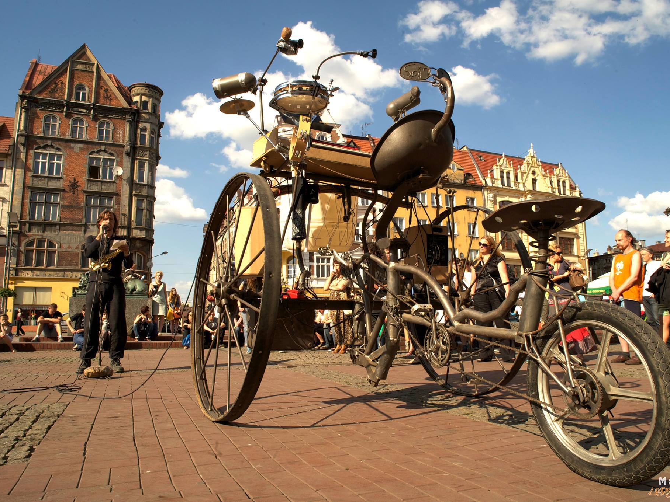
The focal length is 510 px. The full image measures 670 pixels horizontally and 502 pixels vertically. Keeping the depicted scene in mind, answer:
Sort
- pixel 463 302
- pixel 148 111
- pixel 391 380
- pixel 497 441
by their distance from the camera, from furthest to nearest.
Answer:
1. pixel 148 111
2. pixel 391 380
3. pixel 463 302
4. pixel 497 441

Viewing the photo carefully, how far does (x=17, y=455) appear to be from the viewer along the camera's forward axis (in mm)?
2771

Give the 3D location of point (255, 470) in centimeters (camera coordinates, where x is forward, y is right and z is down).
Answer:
(250, -38, 107)

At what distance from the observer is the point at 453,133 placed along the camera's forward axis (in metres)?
3.84

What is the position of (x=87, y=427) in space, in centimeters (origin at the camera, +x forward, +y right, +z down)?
(344, -164, 118)

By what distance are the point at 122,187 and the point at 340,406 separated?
42997 mm

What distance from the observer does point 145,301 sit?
16057mm

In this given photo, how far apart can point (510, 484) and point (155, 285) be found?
42.2 feet

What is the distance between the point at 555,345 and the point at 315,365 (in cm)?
553

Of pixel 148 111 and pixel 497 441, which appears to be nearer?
pixel 497 441

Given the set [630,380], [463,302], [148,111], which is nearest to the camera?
[463,302]

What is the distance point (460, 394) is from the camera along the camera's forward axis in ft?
14.2

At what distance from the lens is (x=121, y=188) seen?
42.8 metres

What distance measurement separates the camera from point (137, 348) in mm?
12267

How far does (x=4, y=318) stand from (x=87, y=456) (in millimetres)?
12406

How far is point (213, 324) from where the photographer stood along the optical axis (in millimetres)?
10983

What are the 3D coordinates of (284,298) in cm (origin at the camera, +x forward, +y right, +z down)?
(421, -41, 39)

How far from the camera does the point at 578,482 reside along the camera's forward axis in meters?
2.21

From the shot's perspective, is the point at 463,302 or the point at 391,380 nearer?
the point at 463,302

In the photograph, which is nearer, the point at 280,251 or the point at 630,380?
the point at 280,251

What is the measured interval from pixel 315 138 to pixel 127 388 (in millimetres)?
3175

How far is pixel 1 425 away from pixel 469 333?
3.11 metres

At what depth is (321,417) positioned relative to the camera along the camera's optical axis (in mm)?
3725
